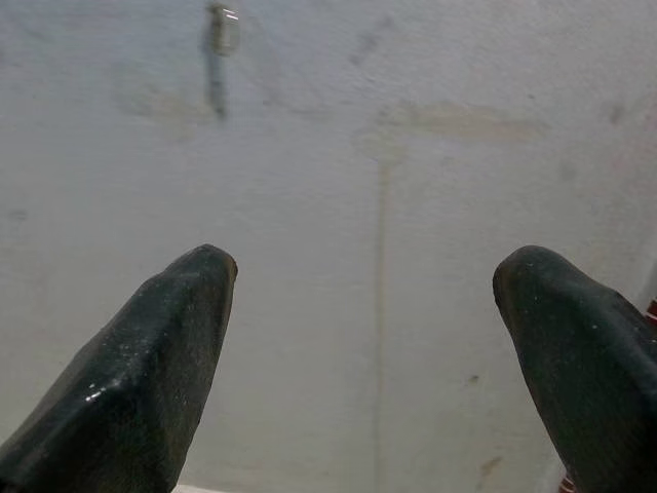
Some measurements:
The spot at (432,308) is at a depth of 46.7 centimetres.
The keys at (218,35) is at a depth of 35.4 centimetres.
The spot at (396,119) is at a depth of 36.7 centimetres.
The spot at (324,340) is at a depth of 52.6 centimetres.
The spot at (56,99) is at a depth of 41.6 centimetres.
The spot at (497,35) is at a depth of 31.9 centimetres.
